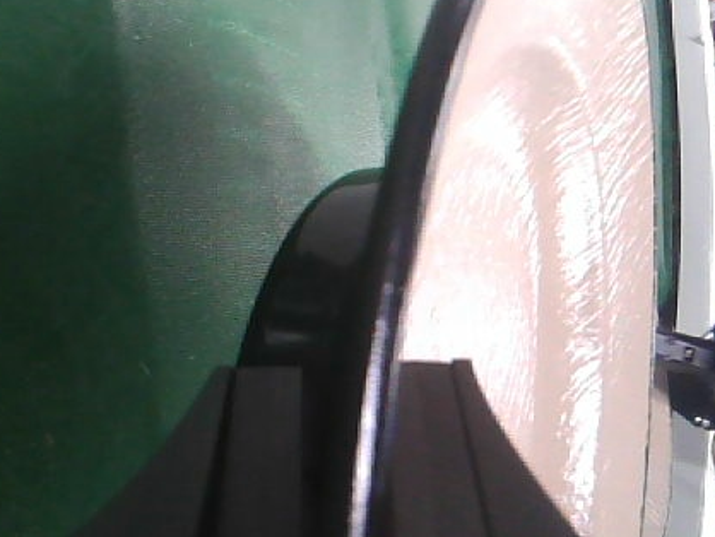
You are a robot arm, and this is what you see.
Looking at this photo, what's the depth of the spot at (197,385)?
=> 10.2 inches
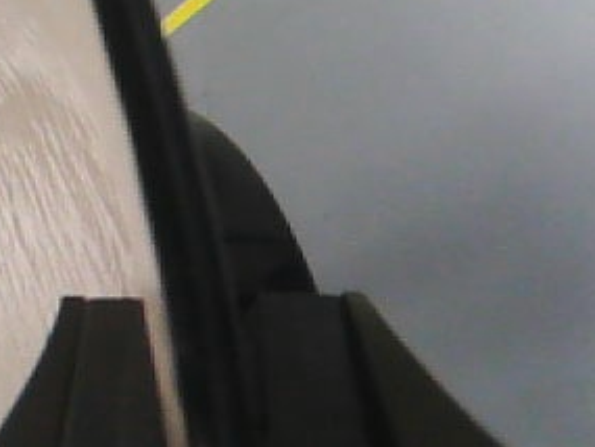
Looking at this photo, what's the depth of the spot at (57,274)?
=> 6.6 inches
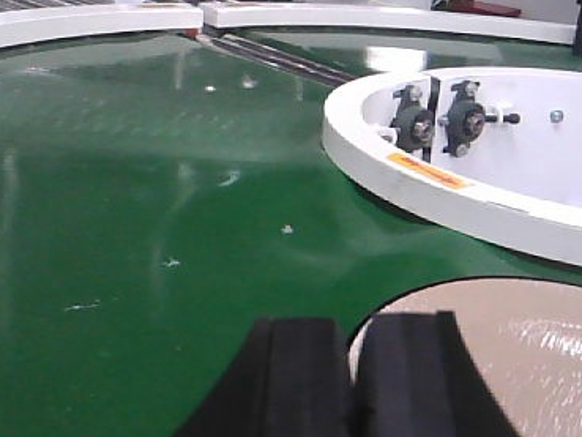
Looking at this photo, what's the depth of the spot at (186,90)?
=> 37.2 inches
